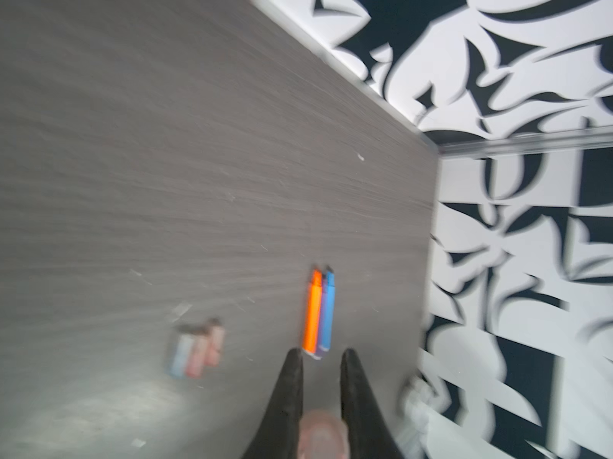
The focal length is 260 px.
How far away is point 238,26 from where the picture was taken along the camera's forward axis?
286 millimetres

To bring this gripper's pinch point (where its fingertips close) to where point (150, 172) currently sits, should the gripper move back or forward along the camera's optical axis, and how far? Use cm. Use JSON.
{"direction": "forward", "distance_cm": 14.9}

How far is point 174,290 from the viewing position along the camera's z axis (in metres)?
0.27

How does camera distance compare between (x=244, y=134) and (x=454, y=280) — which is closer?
(x=244, y=134)

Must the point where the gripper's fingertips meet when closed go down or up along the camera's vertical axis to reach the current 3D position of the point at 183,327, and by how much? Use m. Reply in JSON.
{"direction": "down", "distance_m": 0.049}

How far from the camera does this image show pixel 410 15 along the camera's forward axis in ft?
1.09

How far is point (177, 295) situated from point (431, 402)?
0.84m

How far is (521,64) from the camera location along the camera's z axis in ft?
1.29

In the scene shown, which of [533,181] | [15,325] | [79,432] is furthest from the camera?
[533,181]

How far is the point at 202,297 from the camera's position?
291mm

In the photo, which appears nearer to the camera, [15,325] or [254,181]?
[15,325]

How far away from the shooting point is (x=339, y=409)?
0.218ft

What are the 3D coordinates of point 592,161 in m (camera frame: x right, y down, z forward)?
(0.659, -0.145, 0.549)

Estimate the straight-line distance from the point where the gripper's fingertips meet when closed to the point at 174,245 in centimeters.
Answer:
22.0

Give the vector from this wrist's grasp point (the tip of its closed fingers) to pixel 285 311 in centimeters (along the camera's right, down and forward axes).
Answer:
(-3.3, 6.2, 28.0)

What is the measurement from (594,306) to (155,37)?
0.89 metres

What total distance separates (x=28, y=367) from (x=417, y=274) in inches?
27.40

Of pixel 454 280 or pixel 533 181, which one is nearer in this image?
pixel 533 181

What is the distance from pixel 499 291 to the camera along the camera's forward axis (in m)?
0.67

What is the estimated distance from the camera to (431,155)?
27.27 inches

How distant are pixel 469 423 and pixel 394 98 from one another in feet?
2.71

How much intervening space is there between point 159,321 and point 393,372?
574 millimetres

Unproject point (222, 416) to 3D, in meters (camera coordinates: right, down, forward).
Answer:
(-0.099, 0.210, 0.323)

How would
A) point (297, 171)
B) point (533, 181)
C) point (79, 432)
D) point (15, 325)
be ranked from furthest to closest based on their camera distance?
point (533, 181), point (297, 171), point (79, 432), point (15, 325)

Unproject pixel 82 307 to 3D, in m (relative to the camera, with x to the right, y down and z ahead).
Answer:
(-0.183, 0.060, 0.224)

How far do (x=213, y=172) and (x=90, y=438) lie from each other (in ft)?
0.81

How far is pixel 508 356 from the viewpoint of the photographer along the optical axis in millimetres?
647
